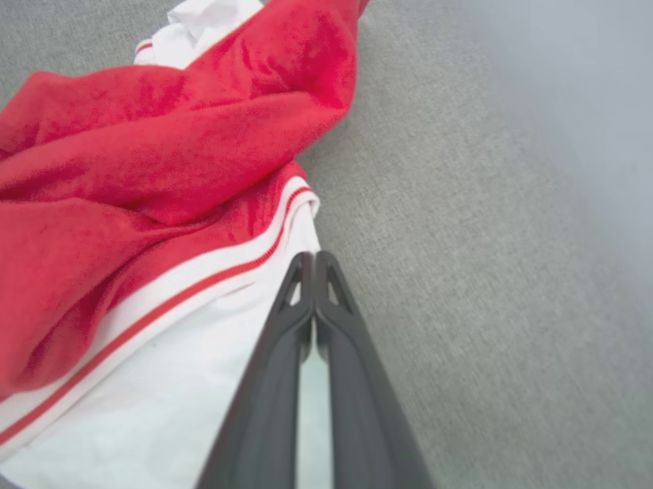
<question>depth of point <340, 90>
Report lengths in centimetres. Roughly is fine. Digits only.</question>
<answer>14</answer>
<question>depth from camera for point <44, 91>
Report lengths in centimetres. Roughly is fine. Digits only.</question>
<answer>11</answer>
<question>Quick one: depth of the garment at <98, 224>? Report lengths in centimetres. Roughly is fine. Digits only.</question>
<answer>11</answer>
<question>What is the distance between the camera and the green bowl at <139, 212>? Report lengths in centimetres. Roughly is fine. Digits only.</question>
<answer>Not found.</answer>
